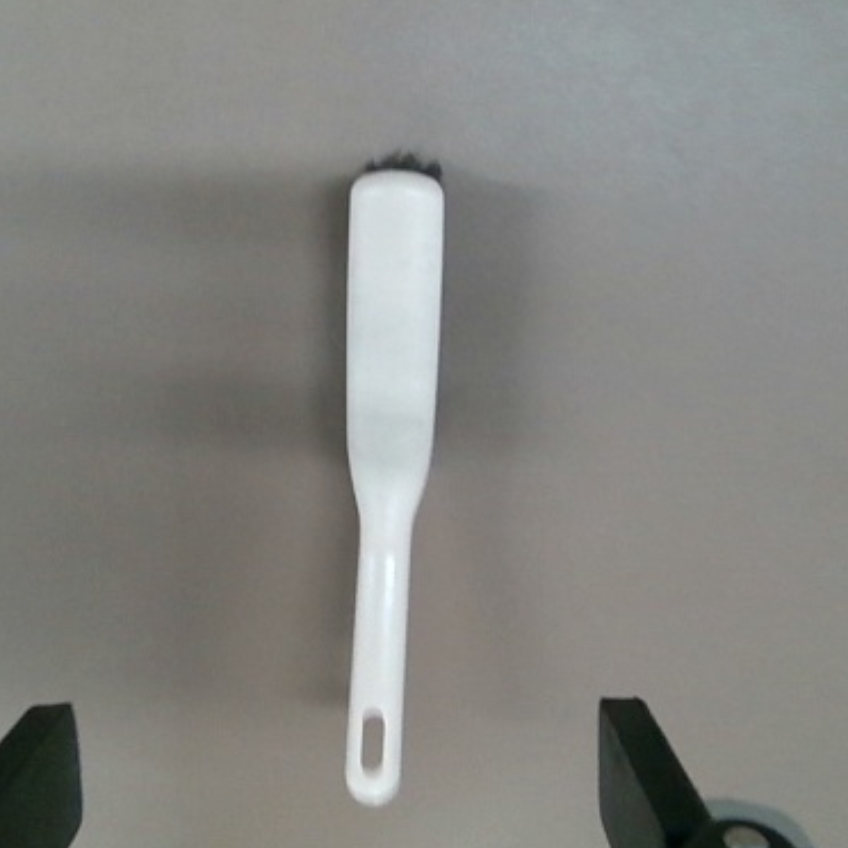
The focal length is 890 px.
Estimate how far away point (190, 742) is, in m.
0.502
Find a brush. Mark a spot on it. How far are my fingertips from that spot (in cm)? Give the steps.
Where the fingertips would meet: at (339, 714), depth ≈ 16.4 cm
Brush: at (397, 368), depth ≈ 38.3 cm
Forward = object depth − fingertip depth = 38.3 − 16.4 = 21.9 cm
Right of the fingertips ≈ 1.1 cm
Down from the fingertips ≈ -7.1 cm
Total distance = √(forward² + right² + down²) = √(21.9² + 1.1² + (-7.1)²) = 23.0 cm
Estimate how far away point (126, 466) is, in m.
0.455
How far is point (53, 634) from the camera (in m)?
0.488
